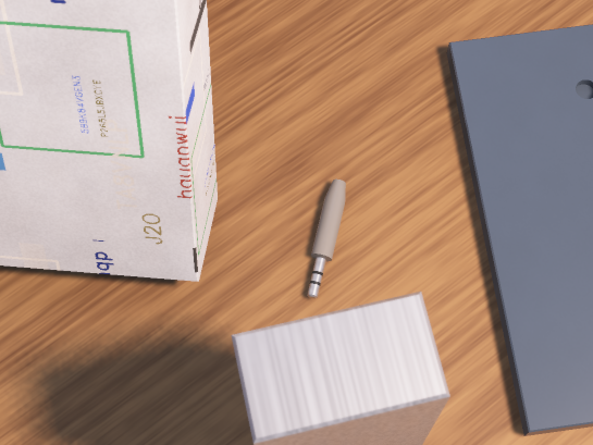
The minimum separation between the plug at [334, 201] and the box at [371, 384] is 3.4 cm.
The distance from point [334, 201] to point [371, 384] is 13.9 cm.
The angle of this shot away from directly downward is 19°.
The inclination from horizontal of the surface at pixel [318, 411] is 0°.
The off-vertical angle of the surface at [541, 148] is 90°.
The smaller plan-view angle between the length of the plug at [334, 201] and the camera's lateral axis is 77°.
